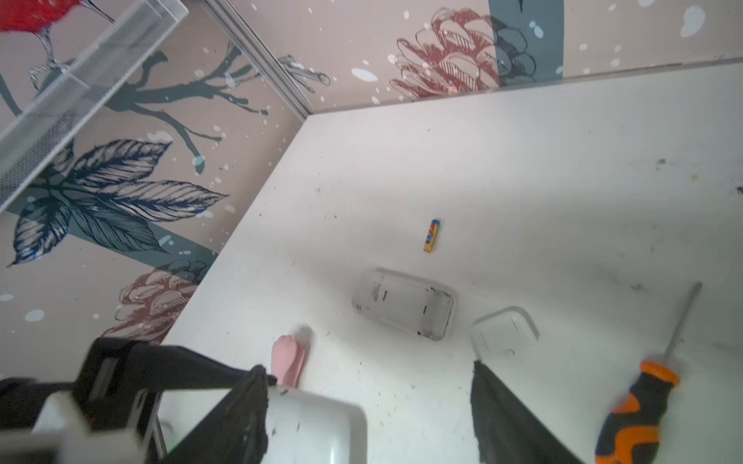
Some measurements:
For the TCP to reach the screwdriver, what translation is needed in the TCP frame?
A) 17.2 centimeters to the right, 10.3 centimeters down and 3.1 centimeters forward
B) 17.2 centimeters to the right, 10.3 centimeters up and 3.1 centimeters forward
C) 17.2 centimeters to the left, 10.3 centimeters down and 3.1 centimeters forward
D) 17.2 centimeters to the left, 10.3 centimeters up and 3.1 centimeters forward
A) 17.2 centimeters to the right, 10.3 centimeters down and 3.1 centimeters forward
